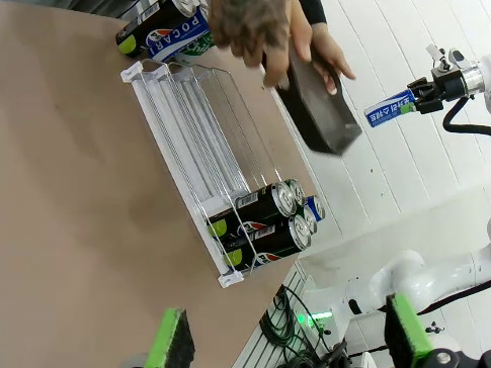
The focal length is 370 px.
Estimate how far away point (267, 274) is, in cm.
70.5
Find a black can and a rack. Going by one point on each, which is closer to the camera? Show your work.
Black can: pixel (262, 208), depth ≈ 52.6 cm
Rack: pixel (196, 114), depth ≈ 66.9 cm
Compare the depths: 52.6 < 66.9
Closer to the camera: black can
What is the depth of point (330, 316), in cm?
107.1
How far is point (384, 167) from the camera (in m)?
2.081
